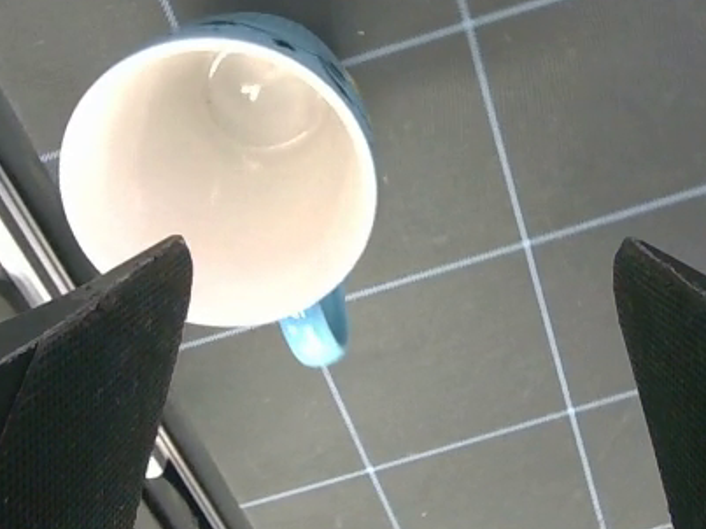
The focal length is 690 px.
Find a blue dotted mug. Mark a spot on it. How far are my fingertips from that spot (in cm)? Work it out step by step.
Where the fingertips would meet: at (401, 258), depth ~ 14.9 cm
Blue dotted mug: at (226, 135), depth ~ 27.6 cm
Ahead = object depth - fingertip depth = 27.6 - 14.9 = 12.7 cm
Right of the fingertips ~ -7.3 cm
Down from the fingertips ~ -3.3 cm
Total distance = sqrt(ahead**2 + right**2 + down**2) = sqrt(12.7**2 + (-7.3)**2 + (-3.3)**2) = 15.0 cm
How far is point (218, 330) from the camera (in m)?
0.32
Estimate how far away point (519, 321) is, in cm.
32.8
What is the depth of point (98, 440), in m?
0.10
